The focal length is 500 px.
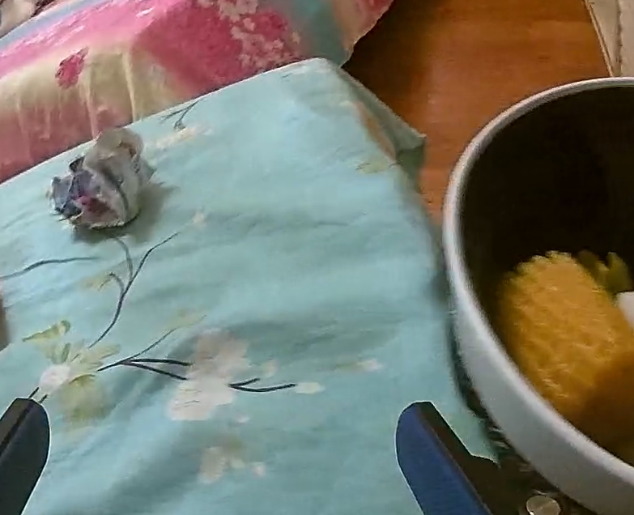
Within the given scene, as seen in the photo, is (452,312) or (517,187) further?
(517,187)

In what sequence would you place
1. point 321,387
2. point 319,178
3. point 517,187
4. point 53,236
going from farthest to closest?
point 53,236 > point 319,178 > point 517,187 > point 321,387

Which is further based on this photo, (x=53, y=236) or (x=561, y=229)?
(x=53, y=236)

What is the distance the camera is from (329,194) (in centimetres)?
24.9

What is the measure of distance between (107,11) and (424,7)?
4.084 feet

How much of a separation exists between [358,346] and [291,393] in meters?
0.030

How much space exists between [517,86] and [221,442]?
123.6cm

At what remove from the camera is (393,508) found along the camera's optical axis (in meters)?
0.138

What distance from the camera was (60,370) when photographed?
0.218m

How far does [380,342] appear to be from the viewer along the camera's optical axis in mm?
182

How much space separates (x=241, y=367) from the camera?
7.47 inches

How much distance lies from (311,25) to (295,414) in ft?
3.171

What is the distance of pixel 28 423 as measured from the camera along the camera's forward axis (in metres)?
0.091

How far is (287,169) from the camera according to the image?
10.87 inches

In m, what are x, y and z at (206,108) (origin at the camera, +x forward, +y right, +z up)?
(0.368, -0.081, 0.114)

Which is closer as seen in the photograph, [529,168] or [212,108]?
[529,168]

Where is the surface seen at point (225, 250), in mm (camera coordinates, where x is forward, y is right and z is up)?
(244, -45, 3)

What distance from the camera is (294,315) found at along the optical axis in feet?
0.662

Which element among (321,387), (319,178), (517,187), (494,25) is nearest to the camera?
(321,387)

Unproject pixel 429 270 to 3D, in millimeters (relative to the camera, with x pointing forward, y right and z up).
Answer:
(198, 45, -5)

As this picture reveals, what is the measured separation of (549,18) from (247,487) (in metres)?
1.676

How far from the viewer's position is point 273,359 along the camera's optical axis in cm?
18.9

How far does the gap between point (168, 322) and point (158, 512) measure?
0.299ft
